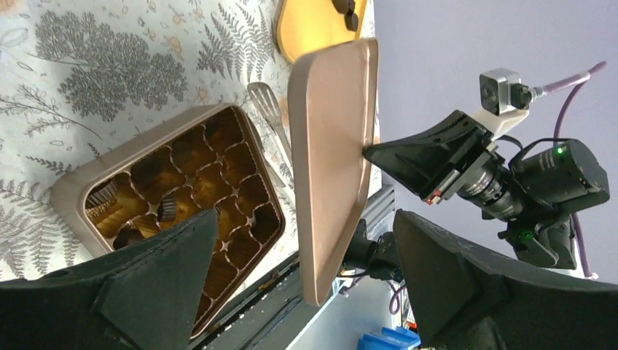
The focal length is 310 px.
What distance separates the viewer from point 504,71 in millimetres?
330

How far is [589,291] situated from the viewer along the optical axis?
0.05 metres

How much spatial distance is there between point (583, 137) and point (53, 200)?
2.855 feet

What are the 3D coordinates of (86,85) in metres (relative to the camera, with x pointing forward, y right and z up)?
(0.268, -0.194, 0.080)

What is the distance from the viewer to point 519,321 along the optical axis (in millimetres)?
62

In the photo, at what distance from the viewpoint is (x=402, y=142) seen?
0.35m

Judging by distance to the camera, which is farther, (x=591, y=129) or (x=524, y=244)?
(x=591, y=129)

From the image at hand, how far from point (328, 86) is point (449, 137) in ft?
0.63

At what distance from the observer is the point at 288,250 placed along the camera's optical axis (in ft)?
1.71

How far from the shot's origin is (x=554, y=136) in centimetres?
64.8

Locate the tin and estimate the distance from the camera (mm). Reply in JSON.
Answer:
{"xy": [73, 191], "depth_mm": 231}

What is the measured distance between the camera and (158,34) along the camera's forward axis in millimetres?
317

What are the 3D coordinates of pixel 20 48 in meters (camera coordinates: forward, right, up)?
(0.232, -0.217, 0.097)

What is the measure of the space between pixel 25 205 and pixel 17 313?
0.854ft

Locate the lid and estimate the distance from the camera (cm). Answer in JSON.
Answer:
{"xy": [336, 146], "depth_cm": 24.1}

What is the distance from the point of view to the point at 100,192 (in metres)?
0.26

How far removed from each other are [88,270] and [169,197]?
9.88 inches

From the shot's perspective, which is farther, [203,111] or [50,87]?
[203,111]

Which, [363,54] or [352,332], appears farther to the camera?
[352,332]
